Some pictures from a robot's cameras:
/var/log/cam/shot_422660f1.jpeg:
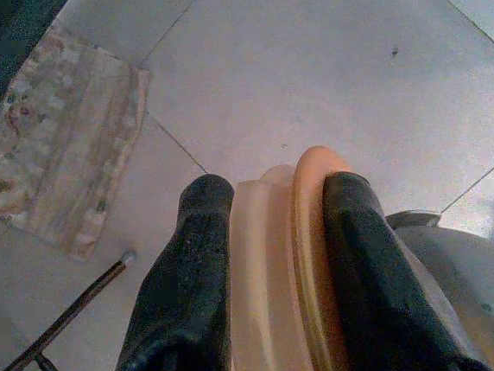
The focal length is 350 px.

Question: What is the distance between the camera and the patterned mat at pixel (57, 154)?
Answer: 26 inches

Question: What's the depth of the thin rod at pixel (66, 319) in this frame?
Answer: 24 inches

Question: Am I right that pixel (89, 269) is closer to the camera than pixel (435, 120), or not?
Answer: nope

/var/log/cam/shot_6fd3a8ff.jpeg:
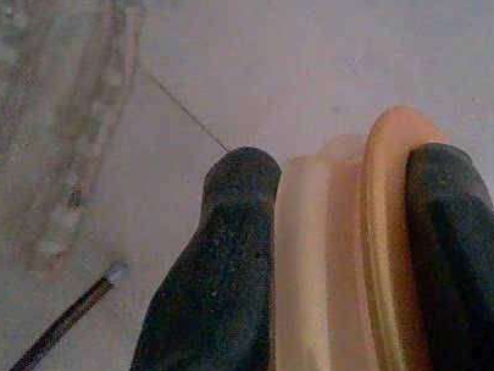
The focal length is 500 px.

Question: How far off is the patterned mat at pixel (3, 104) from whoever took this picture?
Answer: 27 inches

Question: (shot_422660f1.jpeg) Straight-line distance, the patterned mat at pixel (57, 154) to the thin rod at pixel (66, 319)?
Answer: 12 inches

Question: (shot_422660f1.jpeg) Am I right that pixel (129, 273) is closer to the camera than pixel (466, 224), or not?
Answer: nope

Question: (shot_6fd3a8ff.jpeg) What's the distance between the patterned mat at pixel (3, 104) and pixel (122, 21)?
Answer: 8 inches

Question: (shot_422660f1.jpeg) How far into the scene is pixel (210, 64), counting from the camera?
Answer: 25 inches

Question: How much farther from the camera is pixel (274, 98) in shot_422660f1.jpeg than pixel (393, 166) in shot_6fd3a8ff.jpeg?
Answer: 21 inches

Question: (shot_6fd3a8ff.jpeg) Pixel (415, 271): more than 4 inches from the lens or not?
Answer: nope

